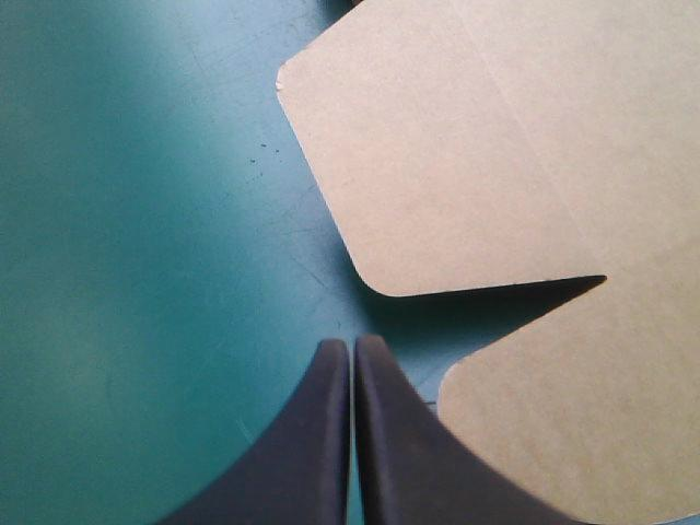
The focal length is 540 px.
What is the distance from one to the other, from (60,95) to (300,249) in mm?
235

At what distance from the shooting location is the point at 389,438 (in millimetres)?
78

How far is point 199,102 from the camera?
0.383 meters

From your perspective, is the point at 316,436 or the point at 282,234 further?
the point at 282,234

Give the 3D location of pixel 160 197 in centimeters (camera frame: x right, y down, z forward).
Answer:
(-11.7, -2.4, 34.4)

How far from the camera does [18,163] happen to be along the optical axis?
1.226ft

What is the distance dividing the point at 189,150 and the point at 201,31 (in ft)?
0.390

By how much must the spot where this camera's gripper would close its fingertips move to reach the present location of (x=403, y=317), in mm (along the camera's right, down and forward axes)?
(28, 11, 162)

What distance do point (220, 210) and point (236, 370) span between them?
0.103 meters

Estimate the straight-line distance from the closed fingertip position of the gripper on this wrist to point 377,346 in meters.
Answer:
0.014

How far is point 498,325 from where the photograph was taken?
0.896 ft

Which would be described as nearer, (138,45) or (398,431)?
(398,431)

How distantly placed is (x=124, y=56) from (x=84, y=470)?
298mm

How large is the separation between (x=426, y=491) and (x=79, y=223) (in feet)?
1.082

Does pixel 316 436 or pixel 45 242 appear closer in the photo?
pixel 316 436

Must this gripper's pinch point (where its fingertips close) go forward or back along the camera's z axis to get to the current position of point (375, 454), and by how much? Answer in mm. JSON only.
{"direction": "back", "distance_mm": 44}

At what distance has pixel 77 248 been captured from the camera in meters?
0.331

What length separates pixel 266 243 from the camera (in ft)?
1.038

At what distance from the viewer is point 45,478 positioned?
263mm

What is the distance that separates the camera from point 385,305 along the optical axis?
287mm

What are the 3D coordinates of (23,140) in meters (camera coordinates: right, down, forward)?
(-0.226, -0.067, 0.384)

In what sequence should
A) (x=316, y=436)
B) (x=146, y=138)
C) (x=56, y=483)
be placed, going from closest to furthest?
(x=316, y=436) → (x=56, y=483) → (x=146, y=138)

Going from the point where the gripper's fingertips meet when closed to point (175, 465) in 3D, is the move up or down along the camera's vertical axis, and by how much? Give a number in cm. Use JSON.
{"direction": "down", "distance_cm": 7.8}

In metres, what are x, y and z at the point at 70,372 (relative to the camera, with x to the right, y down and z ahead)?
(-0.146, 0.073, 0.290)

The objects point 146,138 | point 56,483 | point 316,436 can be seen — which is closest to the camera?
point 316,436

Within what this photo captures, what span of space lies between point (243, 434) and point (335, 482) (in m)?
0.211

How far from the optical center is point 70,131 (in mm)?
383
